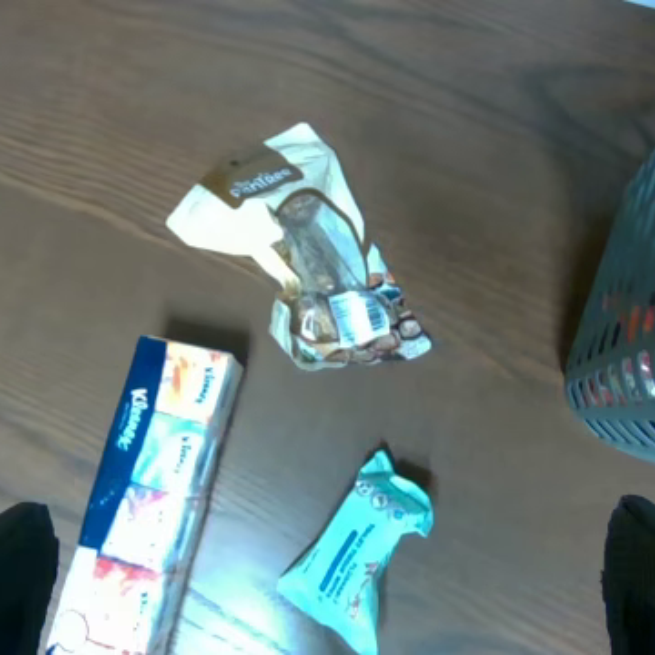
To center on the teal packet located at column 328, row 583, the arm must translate right.
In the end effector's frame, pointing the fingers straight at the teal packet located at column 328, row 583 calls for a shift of 3.3 centimeters right and 27.0 centimeters down.
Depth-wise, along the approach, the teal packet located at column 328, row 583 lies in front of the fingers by 22.1 centimeters.
